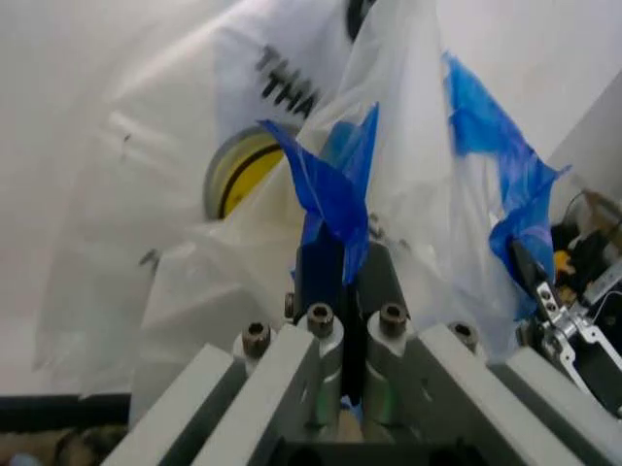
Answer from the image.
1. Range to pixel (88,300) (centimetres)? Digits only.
25.8
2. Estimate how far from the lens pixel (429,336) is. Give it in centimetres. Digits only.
7.6
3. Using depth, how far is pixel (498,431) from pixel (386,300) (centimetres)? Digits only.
4.4
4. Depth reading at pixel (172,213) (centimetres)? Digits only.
26.5
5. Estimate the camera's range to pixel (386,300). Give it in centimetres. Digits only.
9.7
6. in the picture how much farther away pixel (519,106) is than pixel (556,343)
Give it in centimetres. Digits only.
20.8
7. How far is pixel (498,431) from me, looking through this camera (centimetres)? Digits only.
5.5
